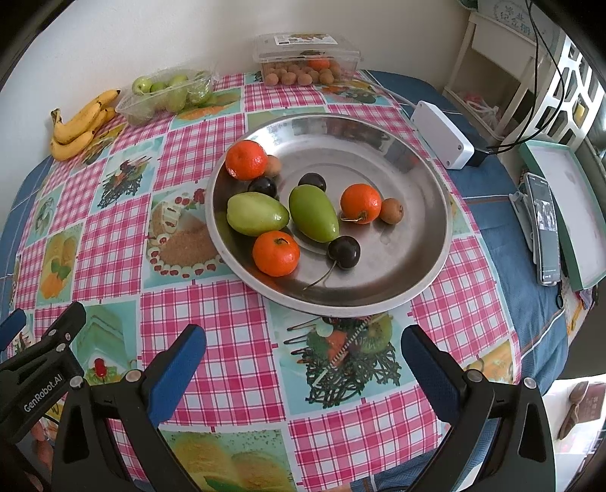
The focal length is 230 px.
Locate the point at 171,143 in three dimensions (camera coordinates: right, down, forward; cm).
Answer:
(-18.8, -16.9, 26.6)

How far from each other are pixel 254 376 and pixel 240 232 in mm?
119

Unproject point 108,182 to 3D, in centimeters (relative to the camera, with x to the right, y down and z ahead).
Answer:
(-28.7, -11.5, 24.2)

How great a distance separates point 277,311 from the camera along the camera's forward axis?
7.29 inches

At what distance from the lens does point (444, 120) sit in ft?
0.783

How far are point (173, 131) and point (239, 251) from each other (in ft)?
0.833

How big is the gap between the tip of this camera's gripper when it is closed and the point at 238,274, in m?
0.063

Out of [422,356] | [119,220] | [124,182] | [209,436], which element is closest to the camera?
[422,356]

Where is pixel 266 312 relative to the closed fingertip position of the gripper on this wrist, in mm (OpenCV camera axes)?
(-30, 6, 55)

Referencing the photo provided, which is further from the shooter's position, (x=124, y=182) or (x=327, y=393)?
(x=124, y=182)

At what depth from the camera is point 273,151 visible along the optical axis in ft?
0.805

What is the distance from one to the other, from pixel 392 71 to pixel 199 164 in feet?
1.673

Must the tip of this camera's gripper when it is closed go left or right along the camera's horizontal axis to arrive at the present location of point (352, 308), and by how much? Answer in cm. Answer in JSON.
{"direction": "right", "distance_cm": 3.4}

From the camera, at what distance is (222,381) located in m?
0.159

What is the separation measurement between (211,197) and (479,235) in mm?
298

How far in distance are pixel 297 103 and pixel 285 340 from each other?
0.325m

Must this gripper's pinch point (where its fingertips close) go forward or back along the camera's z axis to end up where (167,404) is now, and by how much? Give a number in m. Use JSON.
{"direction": "back", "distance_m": 0.068}

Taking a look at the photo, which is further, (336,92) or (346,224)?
(336,92)

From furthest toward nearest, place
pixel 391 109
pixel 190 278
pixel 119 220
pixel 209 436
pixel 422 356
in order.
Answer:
pixel 391 109
pixel 119 220
pixel 190 278
pixel 209 436
pixel 422 356

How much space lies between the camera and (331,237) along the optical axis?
0.186 m

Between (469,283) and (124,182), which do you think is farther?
(124,182)

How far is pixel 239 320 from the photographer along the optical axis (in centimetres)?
18.1

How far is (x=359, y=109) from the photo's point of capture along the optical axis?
0.980 ft

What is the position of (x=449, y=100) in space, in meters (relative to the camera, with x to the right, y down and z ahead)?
(0.383, -0.413, 0.403)

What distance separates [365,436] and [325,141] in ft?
1.011

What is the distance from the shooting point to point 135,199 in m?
0.227

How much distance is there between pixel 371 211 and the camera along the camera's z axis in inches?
7.58
